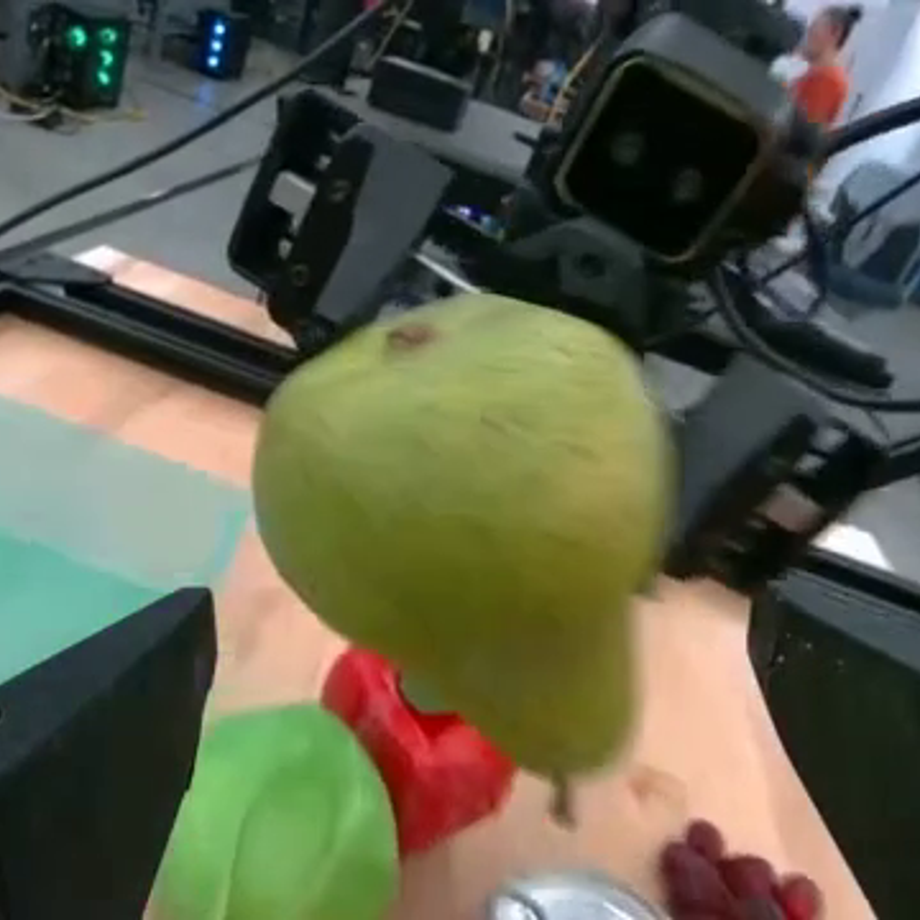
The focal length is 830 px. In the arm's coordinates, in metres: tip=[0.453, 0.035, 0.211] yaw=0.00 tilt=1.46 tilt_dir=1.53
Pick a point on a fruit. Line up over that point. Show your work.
Fruit: at (471, 525)
Where the gripper would land: below the image
Offset right in the image ≈ -0.001 m
Offset up in the image ≈ 0.019 m
Image right, in the arm's axes = (cos(yaw), sin(yaw)) = (cos(0.00), sin(0.00)) = (1.000, 0.000)
Image up, in the arm's axes = (-sin(yaw), cos(yaw)) = (0.000, 1.000)
Move = offset right · image right + offset up · image up = -0.001 · (1.000, 0.000) + 0.019 · (0.000, 1.000) = (-0.001, 0.019) m
Target = tip + move = (0.453, 0.035) + (-0.001, 0.019) = (0.452, 0.054) m
Length of the move = √((-0.001)² + 0.019²) = 0.019 m
Already lined up (within 0.02 m)? 0.019 < 0.02, so yes
